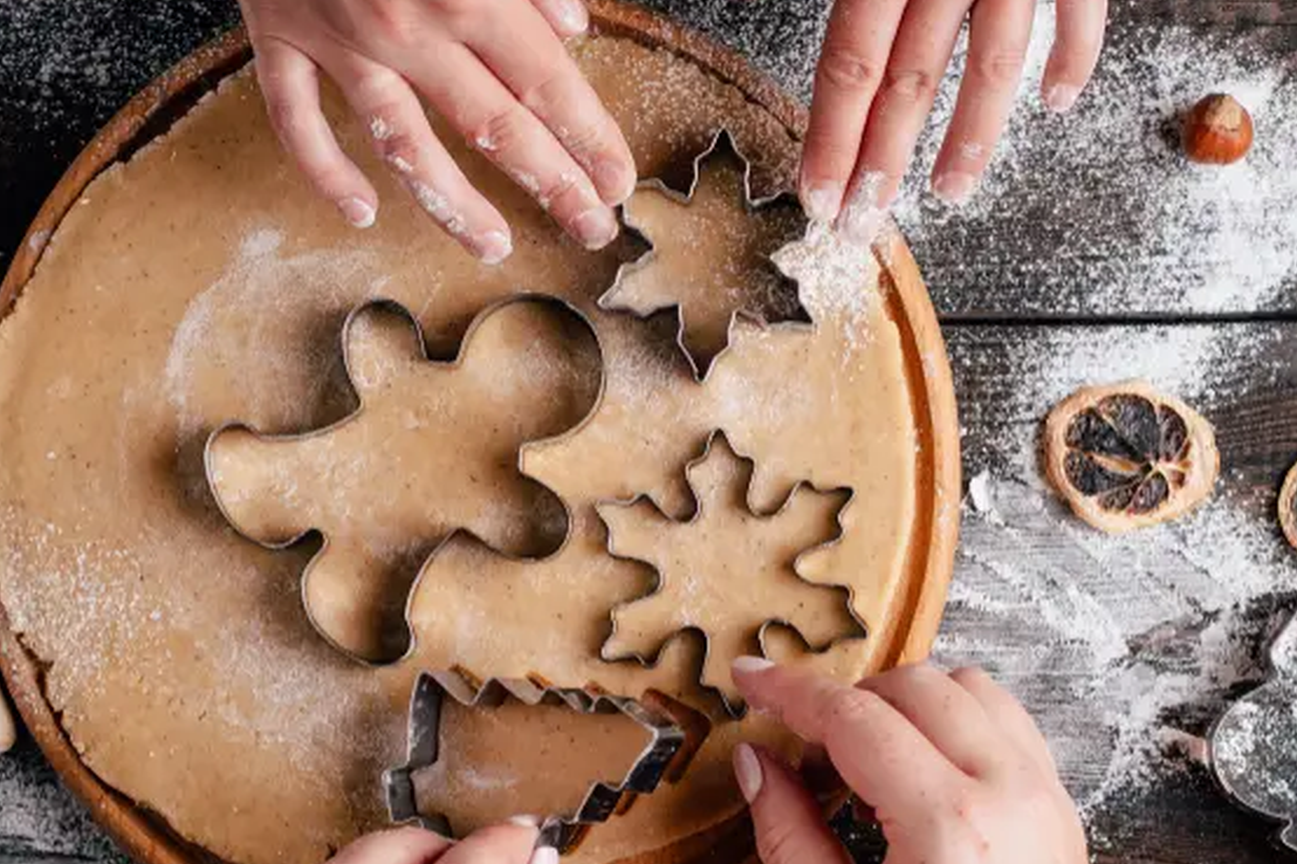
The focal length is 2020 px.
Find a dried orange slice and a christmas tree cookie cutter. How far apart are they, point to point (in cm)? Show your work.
Dried orange slice: at (1129, 455), depth ≈ 56.4 cm
Christmas tree cookie cutter: at (509, 691), depth ≈ 52.1 cm
Difference in the image plane ≈ 18.1 cm
Depth difference = 56.4 - 52.1 = 4.3 cm
Straight-line distance = √(difference in the image plane² + depth difference²) = √(18.1² + 4.3²) = 18.6 cm
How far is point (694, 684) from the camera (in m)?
0.53
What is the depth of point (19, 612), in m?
0.53
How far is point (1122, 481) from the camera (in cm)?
56.3
